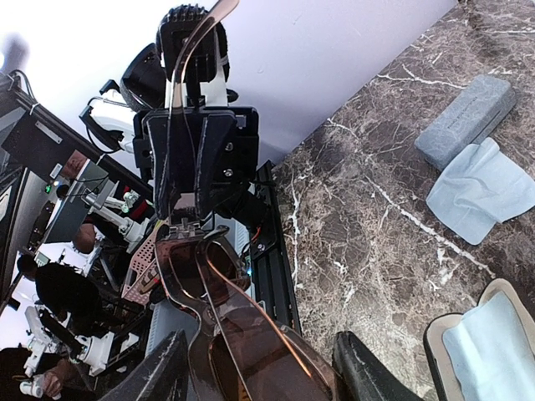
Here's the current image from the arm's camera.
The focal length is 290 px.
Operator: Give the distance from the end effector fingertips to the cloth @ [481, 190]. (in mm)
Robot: 296 mm
